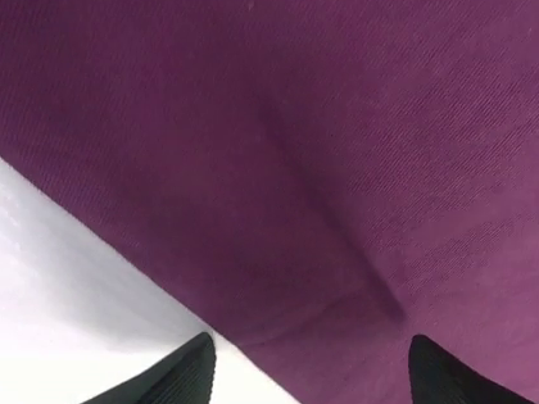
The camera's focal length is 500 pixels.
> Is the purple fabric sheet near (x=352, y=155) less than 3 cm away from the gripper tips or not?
No.
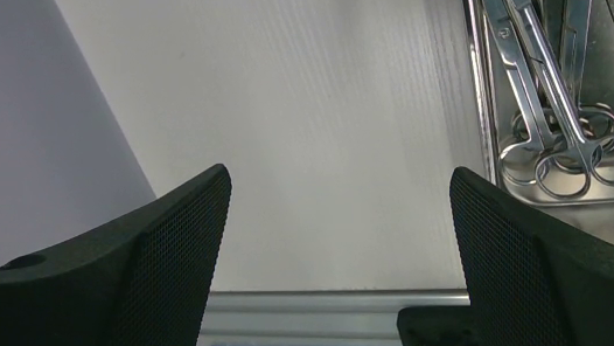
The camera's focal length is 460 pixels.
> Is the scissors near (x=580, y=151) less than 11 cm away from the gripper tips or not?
No.
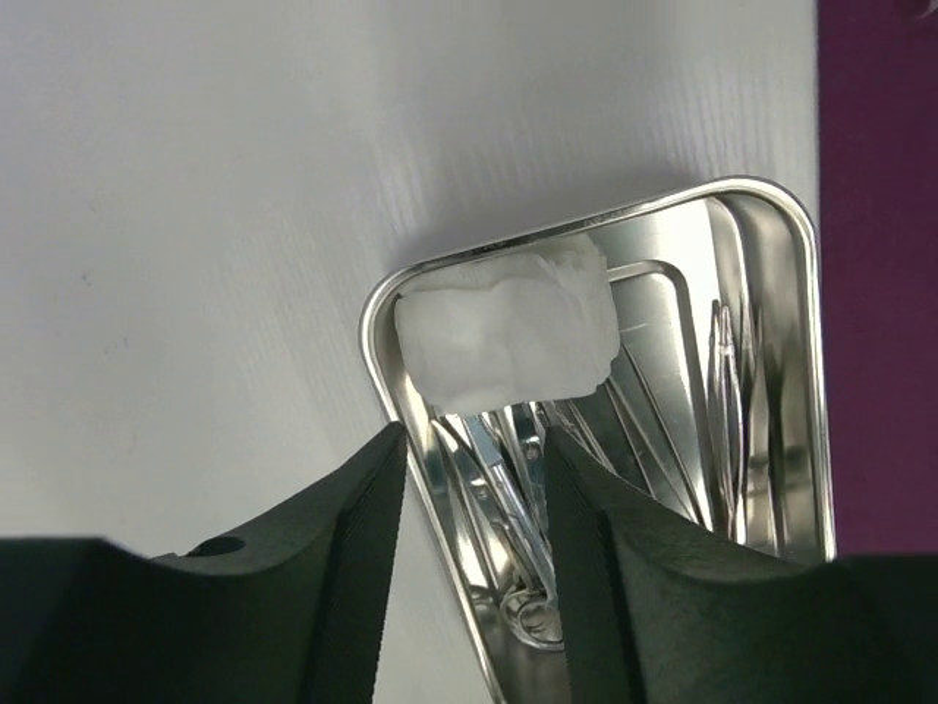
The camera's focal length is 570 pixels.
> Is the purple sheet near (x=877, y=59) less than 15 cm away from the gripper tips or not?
No.
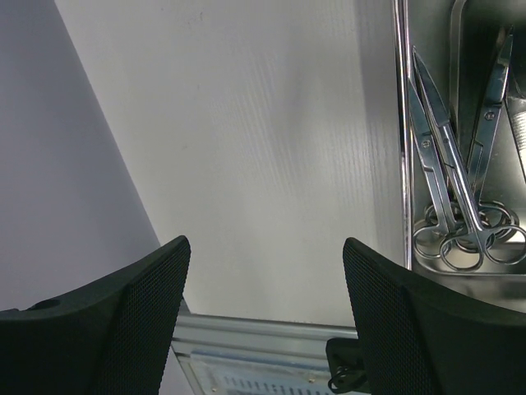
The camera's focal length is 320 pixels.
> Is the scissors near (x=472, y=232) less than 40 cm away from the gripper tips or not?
Yes.
